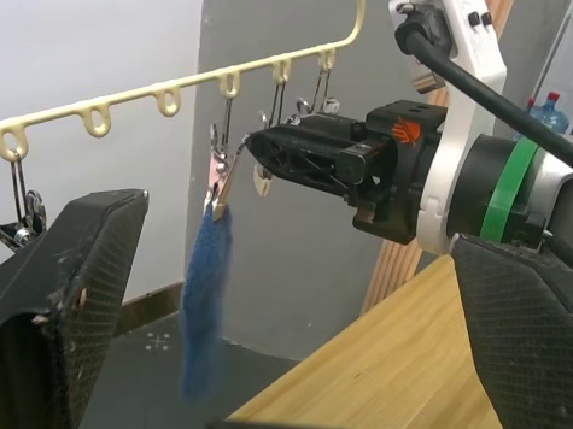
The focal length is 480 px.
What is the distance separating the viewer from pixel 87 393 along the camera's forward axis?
74 millimetres

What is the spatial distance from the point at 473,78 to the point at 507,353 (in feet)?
0.33

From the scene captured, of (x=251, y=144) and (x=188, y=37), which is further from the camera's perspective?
(x=188, y=37)

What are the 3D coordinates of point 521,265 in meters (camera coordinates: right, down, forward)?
(0.040, 0.009, 0.083)

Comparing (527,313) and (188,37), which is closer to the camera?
(527,313)

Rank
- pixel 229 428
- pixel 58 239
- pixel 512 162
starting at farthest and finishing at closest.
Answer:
pixel 512 162 > pixel 58 239 > pixel 229 428

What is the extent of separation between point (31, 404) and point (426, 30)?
0.16 m

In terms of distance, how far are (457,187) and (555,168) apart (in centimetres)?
3.4

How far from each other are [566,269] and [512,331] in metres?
0.01

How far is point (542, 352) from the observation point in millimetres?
74

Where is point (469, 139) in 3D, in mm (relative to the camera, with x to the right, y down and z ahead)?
(71, -30, 186)

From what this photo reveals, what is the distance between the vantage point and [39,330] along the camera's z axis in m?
0.06

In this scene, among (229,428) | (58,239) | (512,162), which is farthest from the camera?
(512,162)

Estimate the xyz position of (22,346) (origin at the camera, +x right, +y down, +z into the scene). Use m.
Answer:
(-0.034, 0.017, 0.060)

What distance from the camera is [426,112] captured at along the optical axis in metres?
0.21

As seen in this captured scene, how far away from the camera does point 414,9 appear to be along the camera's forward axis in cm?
17.0

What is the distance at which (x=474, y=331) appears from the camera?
97mm

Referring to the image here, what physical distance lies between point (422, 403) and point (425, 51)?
0.997ft

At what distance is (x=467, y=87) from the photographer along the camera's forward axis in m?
0.15

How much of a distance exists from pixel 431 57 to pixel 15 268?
0.462ft

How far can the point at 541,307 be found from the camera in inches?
2.99

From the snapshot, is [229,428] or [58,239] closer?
[229,428]

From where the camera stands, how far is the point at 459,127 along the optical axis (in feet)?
0.61
